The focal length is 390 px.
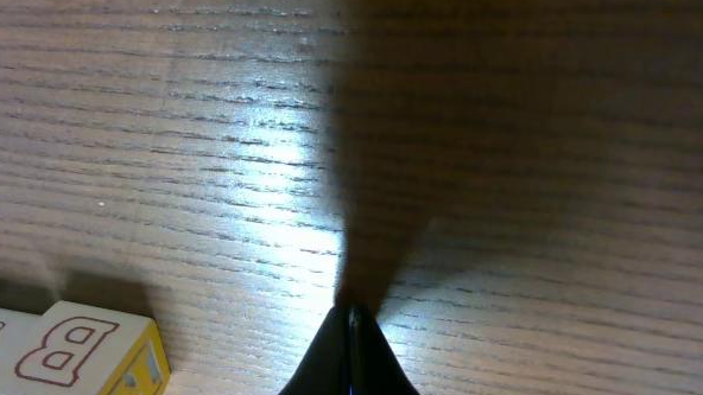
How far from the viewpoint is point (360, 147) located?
0.235 feet

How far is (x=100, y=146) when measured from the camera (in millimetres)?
81

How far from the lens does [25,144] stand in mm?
83

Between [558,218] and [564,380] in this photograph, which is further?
[564,380]

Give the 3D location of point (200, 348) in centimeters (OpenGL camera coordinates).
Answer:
(-4.5, -4.5, -11.3)

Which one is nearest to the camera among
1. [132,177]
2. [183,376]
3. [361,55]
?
[361,55]

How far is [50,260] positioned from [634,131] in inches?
5.41

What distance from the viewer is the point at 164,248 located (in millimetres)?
94

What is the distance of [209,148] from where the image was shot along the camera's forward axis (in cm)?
7.7

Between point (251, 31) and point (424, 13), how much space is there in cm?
2.8

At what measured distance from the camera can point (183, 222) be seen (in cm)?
8.8

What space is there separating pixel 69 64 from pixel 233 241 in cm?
4.7

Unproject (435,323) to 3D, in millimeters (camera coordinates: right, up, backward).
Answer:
(20, -30, -92)

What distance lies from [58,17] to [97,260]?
61 millimetres

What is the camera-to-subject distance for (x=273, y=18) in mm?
62

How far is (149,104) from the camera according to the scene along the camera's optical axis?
2.91 inches

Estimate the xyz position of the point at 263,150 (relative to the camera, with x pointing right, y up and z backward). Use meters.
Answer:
(-0.017, 0.009, -0.075)

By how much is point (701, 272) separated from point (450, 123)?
57 mm

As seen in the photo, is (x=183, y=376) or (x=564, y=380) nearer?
(x=564, y=380)

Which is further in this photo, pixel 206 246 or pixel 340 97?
pixel 206 246

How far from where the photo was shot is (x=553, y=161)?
0.222 ft

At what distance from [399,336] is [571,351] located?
4.0 cm

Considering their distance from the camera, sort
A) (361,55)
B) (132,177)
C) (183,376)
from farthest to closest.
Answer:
(183,376) → (132,177) → (361,55)
